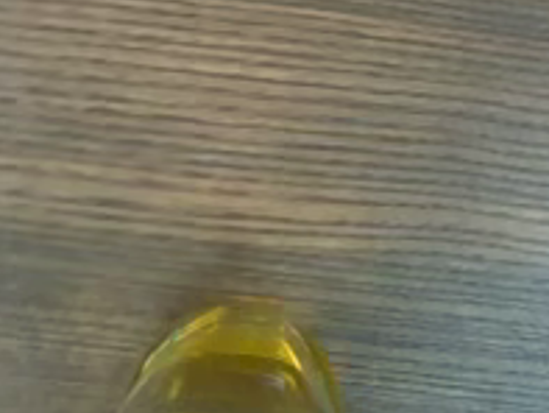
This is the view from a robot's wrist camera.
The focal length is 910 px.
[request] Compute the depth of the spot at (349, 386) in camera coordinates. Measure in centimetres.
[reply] Somewhere near 21.0 centimetres.
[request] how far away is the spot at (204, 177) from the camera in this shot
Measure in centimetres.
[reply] It's 19.8 centimetres away.
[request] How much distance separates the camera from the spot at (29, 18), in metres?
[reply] Around 0.187 metres.
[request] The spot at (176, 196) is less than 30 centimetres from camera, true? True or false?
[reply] True.
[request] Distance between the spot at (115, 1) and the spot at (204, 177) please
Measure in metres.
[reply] My estimate is 0.042 metres.
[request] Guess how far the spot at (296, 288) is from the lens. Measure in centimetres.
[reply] Approximately 20.5 centimetres.
